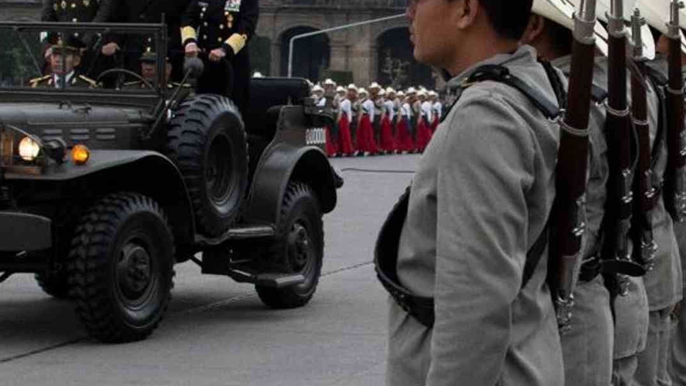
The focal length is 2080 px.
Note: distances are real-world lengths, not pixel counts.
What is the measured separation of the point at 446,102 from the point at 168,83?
8543 mm

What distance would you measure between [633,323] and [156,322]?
6.87 metres

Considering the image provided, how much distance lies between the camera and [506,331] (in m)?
4.05

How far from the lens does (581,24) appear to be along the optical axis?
4.44 m

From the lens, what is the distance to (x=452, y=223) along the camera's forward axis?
4.05 m

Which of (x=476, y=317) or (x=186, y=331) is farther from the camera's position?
(x=186, y=331)

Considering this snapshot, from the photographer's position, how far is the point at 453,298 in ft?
13.2

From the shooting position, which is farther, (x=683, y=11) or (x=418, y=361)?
(x=683, y=11)

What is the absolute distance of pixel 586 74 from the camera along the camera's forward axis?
433 cm

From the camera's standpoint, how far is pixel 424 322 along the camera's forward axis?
13.7ft

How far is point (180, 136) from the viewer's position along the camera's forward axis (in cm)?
1278

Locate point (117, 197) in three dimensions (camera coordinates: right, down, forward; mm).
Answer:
(-1314, 28, 12117)

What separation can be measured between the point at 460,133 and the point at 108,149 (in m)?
8.42

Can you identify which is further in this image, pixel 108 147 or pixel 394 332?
pixel 108 147

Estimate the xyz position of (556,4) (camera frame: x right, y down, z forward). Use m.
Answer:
(0.56, -0.49, 5.42)

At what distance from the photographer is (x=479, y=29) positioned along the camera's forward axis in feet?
14.2

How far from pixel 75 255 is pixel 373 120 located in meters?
40.9

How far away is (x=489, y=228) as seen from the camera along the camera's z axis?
13.2 ft

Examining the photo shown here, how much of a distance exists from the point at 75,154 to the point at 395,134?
42669 millimetres

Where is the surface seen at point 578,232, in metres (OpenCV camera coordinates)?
(0.49, 0.08, 4.34)

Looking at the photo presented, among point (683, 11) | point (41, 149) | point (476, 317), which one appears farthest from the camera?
point (41, 149)

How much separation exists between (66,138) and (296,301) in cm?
269

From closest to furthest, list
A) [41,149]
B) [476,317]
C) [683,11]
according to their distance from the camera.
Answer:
[476,317], [683,11], [41,149]
